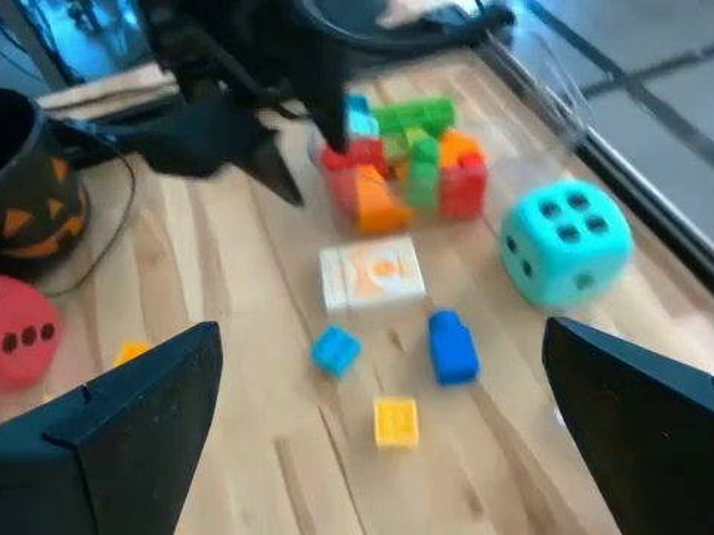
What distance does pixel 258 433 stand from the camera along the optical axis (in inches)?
15.67

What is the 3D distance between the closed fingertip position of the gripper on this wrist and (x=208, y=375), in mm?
41

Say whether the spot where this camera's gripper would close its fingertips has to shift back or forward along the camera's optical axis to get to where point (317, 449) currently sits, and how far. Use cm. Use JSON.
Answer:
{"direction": "forward", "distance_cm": 27.7}

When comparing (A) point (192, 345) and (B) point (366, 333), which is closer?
(A) point (192, 345)

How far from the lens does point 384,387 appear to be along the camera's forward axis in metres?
0.412

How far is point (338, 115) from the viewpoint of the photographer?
1.159 feet

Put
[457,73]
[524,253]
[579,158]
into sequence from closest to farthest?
1. [524,253]
2. [579,158]
3. [457,73]

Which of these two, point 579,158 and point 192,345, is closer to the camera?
point 192,345

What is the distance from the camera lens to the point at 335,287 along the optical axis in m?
0.449

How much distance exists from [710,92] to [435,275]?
1.994m

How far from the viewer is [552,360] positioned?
105 millimetres

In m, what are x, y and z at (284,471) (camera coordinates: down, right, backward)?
(0.160, -0.057, -0.379)

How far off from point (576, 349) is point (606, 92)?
2143 mm

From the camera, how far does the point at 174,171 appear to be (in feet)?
0.881

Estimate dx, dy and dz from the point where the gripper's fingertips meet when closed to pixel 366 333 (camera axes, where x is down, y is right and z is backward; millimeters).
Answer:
(42, 0, -332)

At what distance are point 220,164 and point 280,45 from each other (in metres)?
0.082

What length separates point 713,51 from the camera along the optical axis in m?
1.982

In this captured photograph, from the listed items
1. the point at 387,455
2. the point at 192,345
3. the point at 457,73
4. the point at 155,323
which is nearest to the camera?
the point at 192,345

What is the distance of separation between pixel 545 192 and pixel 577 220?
38 millimetres

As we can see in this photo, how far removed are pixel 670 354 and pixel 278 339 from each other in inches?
13.21

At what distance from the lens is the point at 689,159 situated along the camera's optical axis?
1665 millimetres

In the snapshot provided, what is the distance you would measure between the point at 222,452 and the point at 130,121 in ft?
1.483

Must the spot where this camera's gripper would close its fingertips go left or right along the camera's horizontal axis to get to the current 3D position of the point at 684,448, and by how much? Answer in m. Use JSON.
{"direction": "right", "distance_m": 0.038}

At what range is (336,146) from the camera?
0.374m

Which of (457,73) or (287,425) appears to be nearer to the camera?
(287,425)

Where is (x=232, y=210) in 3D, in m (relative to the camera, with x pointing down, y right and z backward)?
(-0.064, -0.139, -0.539)

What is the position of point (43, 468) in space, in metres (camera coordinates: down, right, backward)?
(0.022, -0.034, -0.052)
